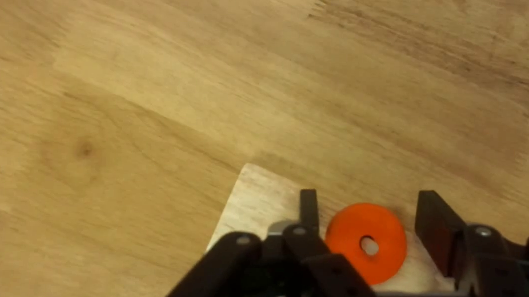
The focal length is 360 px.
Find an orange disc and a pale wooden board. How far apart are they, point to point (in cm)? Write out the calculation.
Orange disc: pixel (364, 220), depth ≈ 16.5 cm
Pale wooden board: pixel (262, 204), depth ≈ 17.5 cm
Offset across the image ≈ 4.8 cm
Depth offset = 17.5 − 16.5 = 1.0 cm
Total distance = √(offset across the image² + depth offset²) = √(4.8² + 1.0²) = 4.9 cm
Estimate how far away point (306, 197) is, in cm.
15.4
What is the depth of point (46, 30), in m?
0.189
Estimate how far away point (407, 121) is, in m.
0.190
